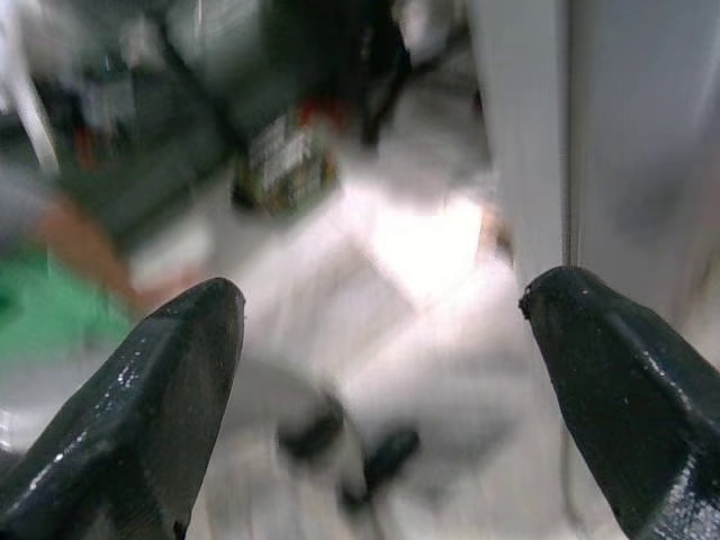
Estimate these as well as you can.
How far into the scene is point [644, 453], counting from the camera?
Answer:
6.5 cm
If I'm looking through this camera, how far away is point [475, 357]?
Answer:
91.2 cm
What depth does the camera see point [439, 345] at?
Answer:
95.2 cm
Distance of point [582, 423] from the lens?
Answer:
8.1 cm
What's the camera's distance to point [612, 438]?
Answer:
7.2 cm
Point [381, 334] is further than point [588, 458] by how much?
Answer:
94.4 cm
Could you tell me how far apart point [582, 423] and point [612, 438] really are?
Answer:
0.8 cm
